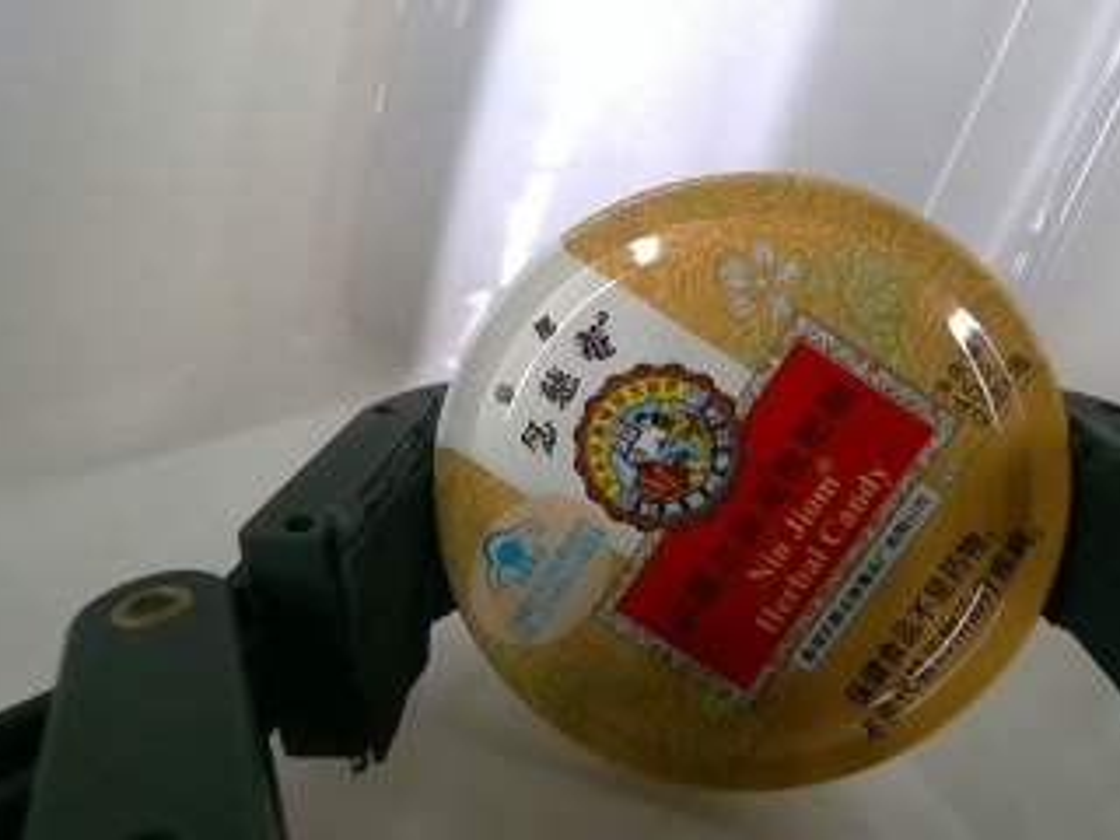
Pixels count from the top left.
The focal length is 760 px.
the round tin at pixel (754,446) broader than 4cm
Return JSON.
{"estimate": true}
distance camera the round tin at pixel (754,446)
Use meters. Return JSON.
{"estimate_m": 0.080}
